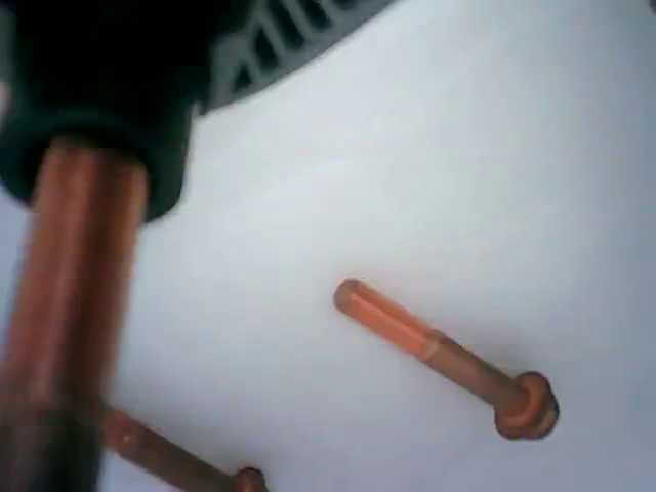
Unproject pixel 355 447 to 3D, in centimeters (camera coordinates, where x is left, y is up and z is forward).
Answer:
(-0.7, -8.3, 19.2)

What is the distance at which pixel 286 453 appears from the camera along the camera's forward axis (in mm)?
190

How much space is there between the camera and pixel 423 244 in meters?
0.256

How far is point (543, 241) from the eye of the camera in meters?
0.259

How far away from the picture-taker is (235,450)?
18.9cm

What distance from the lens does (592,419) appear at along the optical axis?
0.793ft

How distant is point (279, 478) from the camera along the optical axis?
0.188 metres

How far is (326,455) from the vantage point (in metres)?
0.191

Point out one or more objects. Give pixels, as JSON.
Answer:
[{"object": "sleeve", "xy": [97, 104]}, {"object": "loose bolt", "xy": [173, 455]}]

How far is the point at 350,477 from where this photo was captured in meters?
0.190
